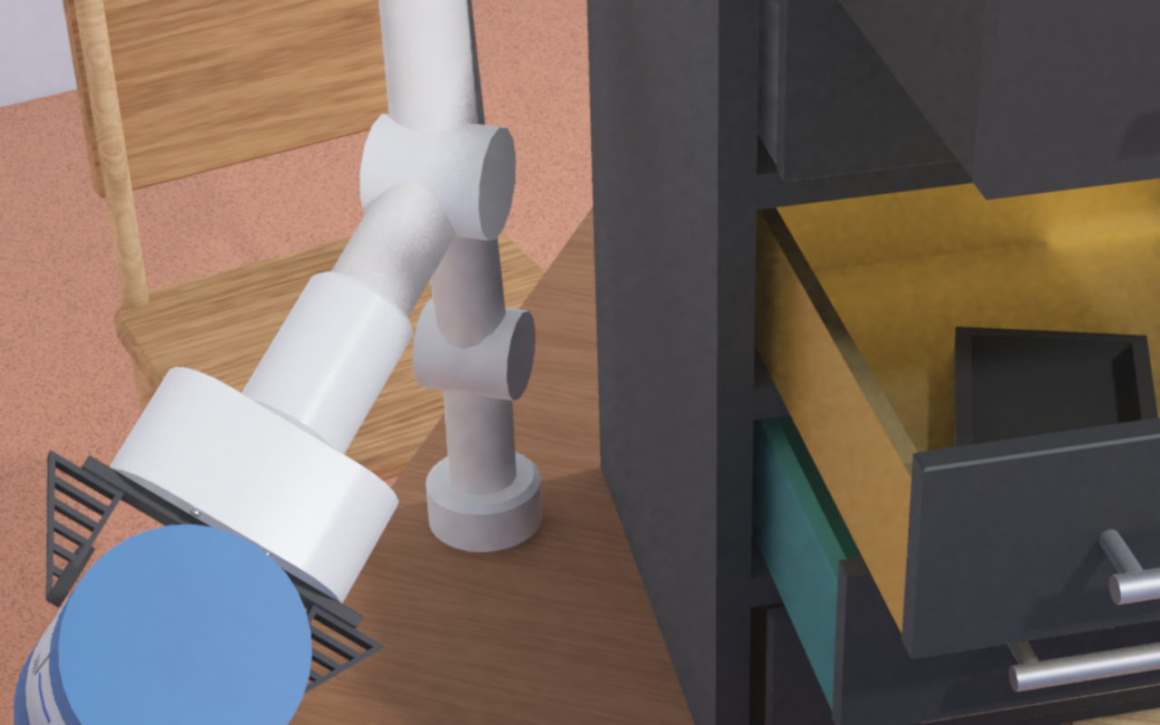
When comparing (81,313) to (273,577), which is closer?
(273,577)

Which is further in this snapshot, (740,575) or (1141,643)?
(740,575)

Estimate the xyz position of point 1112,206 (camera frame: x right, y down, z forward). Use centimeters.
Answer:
(26.7, -7.8, 112.8)

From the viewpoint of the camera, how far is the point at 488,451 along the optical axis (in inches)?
51.28

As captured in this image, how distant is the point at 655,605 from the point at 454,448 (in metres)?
0.15

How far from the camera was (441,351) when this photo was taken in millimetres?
1265

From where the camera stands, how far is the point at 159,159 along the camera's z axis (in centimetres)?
232.4

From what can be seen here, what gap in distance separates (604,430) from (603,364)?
0.154 feet

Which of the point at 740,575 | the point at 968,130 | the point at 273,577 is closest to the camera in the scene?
the point at 968,130

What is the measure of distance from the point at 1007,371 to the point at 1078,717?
0.827ft

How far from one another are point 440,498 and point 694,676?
218 mm

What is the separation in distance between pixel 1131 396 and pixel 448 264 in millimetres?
393

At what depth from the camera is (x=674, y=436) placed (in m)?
1.14

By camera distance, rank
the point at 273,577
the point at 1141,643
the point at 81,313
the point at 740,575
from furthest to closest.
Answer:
the point at 81,313 → the point at 740,575 → the point at 1141,643 → the point at 273,577

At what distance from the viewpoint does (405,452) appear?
7.042ft

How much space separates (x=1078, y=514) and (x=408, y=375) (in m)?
1.46

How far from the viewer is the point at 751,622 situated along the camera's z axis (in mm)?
1152

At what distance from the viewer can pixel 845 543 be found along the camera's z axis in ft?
3.64

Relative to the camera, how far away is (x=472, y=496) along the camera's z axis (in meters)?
1.32

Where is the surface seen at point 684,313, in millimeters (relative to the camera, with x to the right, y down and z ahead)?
(50, -24, 1076)

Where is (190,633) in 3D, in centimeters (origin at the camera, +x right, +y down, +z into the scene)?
(-13.6, 9.5, 78.6)

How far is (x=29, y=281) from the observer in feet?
11.00
